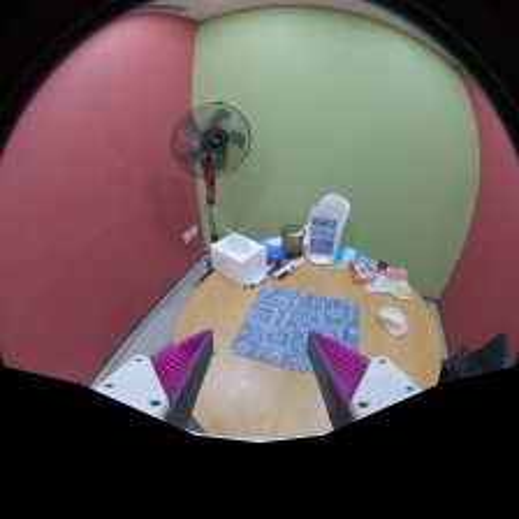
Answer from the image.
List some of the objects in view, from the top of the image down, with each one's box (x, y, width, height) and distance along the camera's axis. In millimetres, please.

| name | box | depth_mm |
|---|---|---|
| black pedestal fan | [171, 102, 82, 141] | 881 |
| white wall socket | [183, 225, 14, 18] | 1705 |
| dark glass mug | [280, 225, 26, 35] | 749 |
| white tissue box | [211, 234, 55, 51] | 613 |
| blue box | [253, 239, 32, 25] | 706 |
| blue snack packet | [334, 248, 37, 21] | 756 |
| orange snack packet | [350, 260, 25, 25] | 631 |
| blue patterned mat | [232, 285, 127, 88] | 496 |
| beige computer mouse | [378, 306, 30, 30] | 445 |

